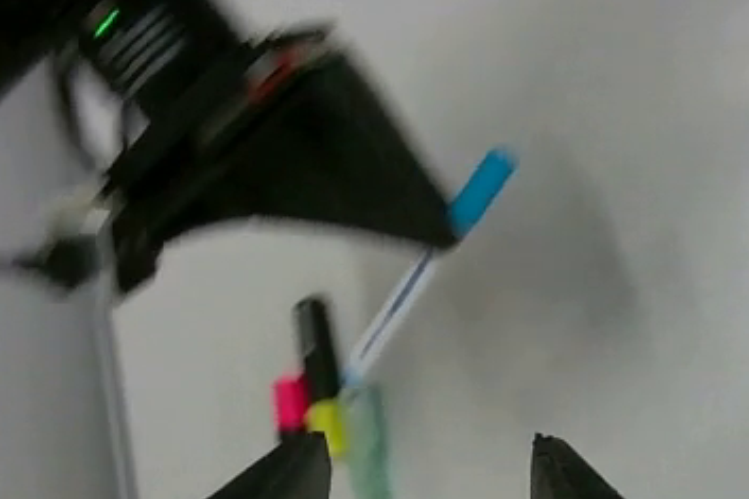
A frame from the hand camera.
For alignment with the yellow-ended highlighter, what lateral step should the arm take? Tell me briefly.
It's 8.7 centimeters to the left.
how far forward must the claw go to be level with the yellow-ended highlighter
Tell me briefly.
29.1 centimeters along the approach axis.
